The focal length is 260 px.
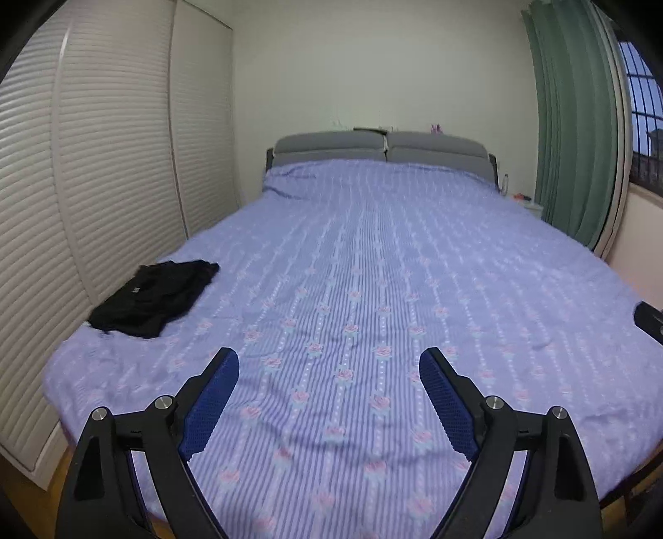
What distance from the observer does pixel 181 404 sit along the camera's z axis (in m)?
0.06

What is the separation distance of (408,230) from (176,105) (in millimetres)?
1730

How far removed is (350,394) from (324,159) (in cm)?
176.1

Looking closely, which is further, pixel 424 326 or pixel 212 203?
pixel 212 203

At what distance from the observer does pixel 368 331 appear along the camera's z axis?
376 millimetres

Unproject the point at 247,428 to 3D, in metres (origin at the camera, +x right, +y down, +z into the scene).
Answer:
(-0.096, 0.179, 0.236)

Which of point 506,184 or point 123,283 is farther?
point 506,184

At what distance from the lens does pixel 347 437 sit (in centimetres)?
23.4

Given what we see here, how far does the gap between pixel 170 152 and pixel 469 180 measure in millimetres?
2040

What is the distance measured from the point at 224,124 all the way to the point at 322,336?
2.28 metres

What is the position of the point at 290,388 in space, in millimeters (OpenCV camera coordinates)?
(-52, 150, 294)

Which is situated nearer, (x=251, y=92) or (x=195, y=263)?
(x=195, y=263)

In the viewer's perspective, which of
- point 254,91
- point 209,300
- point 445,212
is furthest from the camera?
point 254,91

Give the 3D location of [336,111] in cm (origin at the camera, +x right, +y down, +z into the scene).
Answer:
(4.3, -137.3, 190.3)

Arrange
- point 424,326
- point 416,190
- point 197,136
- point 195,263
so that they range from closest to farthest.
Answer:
point 424,326, point 195,263, point 416,190, point 197,136

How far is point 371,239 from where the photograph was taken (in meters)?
0.67

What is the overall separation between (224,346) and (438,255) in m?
0.49

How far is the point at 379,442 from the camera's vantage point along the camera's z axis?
0.23 m

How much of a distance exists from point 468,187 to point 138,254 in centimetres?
203.8

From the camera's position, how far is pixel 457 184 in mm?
1425

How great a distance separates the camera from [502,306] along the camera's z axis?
1.294ft

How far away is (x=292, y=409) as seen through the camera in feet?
0.88

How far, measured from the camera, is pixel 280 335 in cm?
37.5
